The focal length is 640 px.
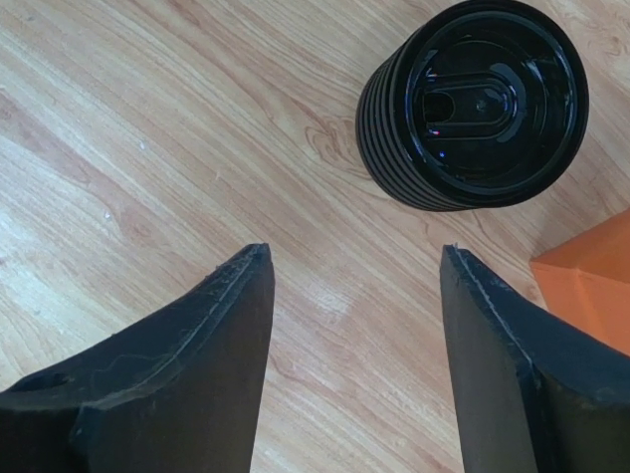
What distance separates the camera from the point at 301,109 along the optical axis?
0.35m

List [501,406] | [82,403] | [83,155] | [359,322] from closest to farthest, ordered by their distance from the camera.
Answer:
[82,403], [501,406], [83,155], [359,322]

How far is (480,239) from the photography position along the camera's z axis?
0.36 meters

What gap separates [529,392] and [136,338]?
0.06 m

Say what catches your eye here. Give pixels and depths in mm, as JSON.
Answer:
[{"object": "black lids", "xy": [475, 103], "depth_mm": 282}]

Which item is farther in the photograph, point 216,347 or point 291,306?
point 291,306

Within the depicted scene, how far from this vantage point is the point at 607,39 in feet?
1.21

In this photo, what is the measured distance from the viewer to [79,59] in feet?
1.09

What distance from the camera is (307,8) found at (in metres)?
0.35

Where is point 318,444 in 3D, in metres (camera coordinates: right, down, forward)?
(0.003, 0.113, 0.360)

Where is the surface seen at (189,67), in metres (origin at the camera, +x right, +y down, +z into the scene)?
(-0.066, -0.090, 0.340)

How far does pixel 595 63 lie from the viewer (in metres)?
0.37

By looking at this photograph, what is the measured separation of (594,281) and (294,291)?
0.15 metres

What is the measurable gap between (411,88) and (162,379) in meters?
0.21

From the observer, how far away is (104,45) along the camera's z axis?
0.33m

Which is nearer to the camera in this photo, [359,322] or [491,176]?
[491,176]

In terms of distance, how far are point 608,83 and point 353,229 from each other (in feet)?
0.59

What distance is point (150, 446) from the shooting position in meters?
0.07
